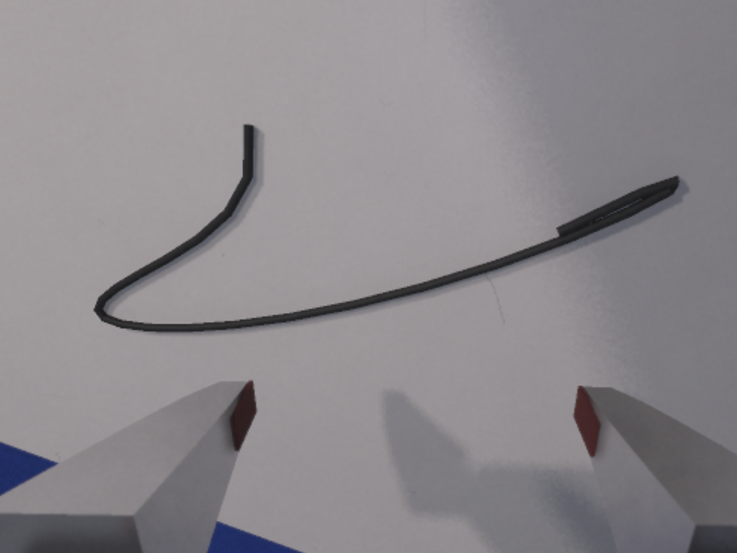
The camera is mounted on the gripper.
(1) Tell me how far into the scene pixel (x=270, y=228) sits, measured from the camera. Give it in meters.
Solution: 0.210 meters
(2) Is pixel (x=306, y=207) in excess of 0.08 meters from the lens? (Y/N)
Solution: Y
(3) Of pixel (x=33, y=109) and pixel (x=175, y=3), which sits deeper in the scene?
Solution: pixel (x=33, y=109)
(4) From where this photo was taken, how far away is pixel (x=357, y=510)? Give it in meters.
Solution: 0.267 meters
(5) Give me the range from the camera to pixel (x=535, y=166). Give it in meters.
Solution: 0.176 meters
